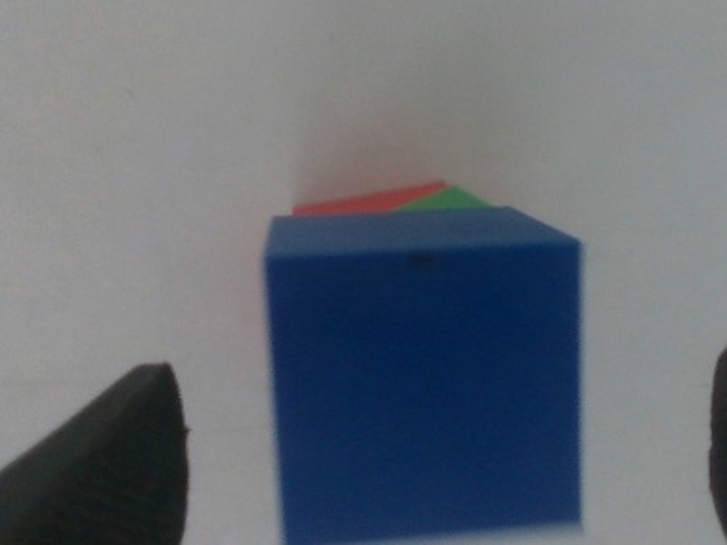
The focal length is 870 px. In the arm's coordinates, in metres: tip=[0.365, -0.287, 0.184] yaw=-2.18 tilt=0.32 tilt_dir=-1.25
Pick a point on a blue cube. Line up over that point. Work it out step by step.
Blue cube: at (425, 299)
Where the gripper would land: (414, 357)
Gap right in the picture ≈ 0.003 m
Gap up in the picture ≈ 0.010 m
Picture right, in the arm's axes = (cos(yaw), sin(yaw)) = (cos(-2.18), sin(-2.18)) = (-0.572, -0.820)
Picture up, in the arm's axes = (-sin(yaw), cos(yaw)) = (0.820, -0.572)
Move = gap right × picture right + gap up × picture up = 0.003 × (-0.572, -0.820) + 0.010 × (0.820, -0.572) = (0.006, -0.008) m
Target = tip + move = (0.365, -0.287) + (0.006, -0.008) = (0.371, -0.295) m
Distance to move = √(0.006² + (-0.008)²) = 0.010 m
Already lined up (within 0.02 m)? 0.010 < 0.02, so yes
